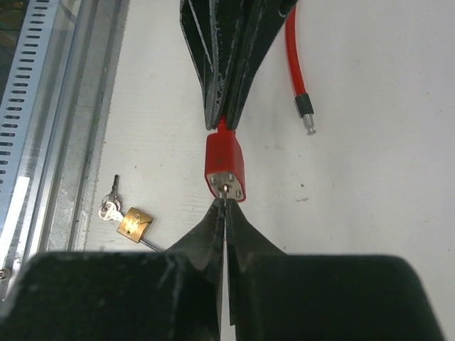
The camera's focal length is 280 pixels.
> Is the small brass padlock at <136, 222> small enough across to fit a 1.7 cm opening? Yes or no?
no
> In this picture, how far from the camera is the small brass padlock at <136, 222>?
The depth is 11.4 in.
